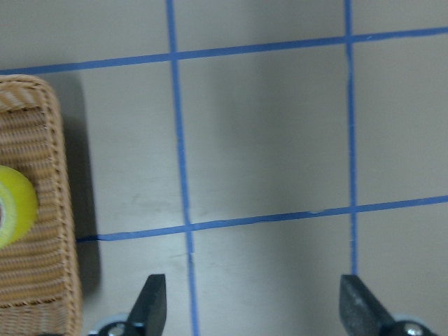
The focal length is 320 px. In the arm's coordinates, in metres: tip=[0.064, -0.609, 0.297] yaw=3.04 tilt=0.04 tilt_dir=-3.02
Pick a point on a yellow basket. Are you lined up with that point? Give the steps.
Yellow basket: at (39, 280)
Going straight down, the gripper lands at: (225, 188)
Offset right in the image ≈ -0.267 m
Offset up in the image ≈ -0.125 m
Image right, in the arm's axes = (cos(yaw), sin(yaw)) = (cos(3.04), sin(3.04)) = (-0.995, 0.101)
Image up, in the arm's axes = (-sin(yaw), cos(yaw)) = (-0.101, -0.995)
Move = offset right · image right + offset up · image up = -0.267 · (-0.995, 0.101) + (-0.125) · (-0.101, -0.995) = (0.278, 0.097) m
New position = tip + move = (0.064, -0.609) + (0.278, 0.097) = (0.342, -0.512) m
Distance to move = √(0.278² + 0.097²) = 0.294 m
Lined up (within 0.02 m)? 0.294 ≥ 0.02, so no
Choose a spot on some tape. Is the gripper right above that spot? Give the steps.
Tape: at (17, 192)
Going straight down, the gripper lands at: (225, 188)
Offset right in the image ≈ -0.263 m
Offset up in the image ≈ 0.008 m
Image right, in the arm's axes = (cos(yaw), sin(yaw)) = (cos(3.04), sin(3.04)) = (-0.995, 0.101)
Image up, in the arm's axes = (-sin(yaw), cos(yaw)) = (-0.101, -0.995)
Move = offset right · image right + offset up · image up = -0.263 · (-0.995, 0.101) + 0.008 · (-0.101, -0.995) = (0.261, -0.035) m
New position = tip + move = (0.064, -0.609) + (0.261, -0.035) = (0.325, -0.644) m
Distance to move = √(0.261² + (-0.035)²) = 0.263 m
Lined up (within 0.02 m)? 0.263 ≥ 0.02, so no
